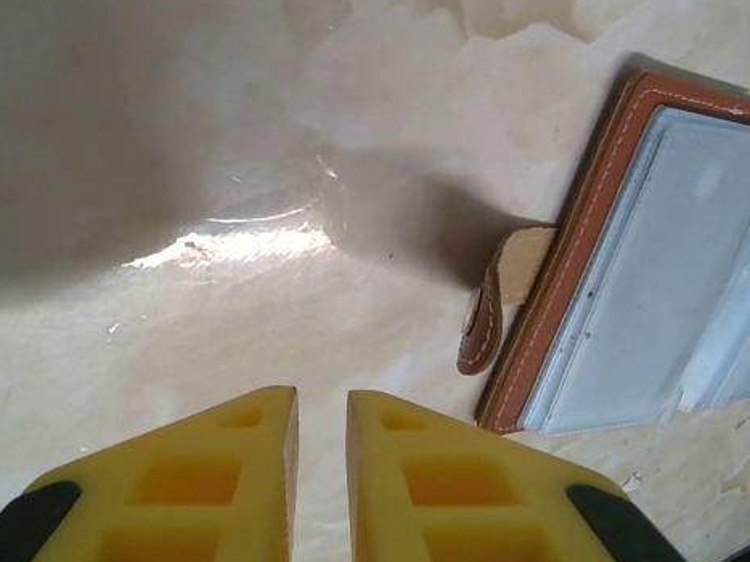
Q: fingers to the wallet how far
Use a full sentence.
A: The straight-line distance between the gripper tips and the wallet is 13.0 cm.
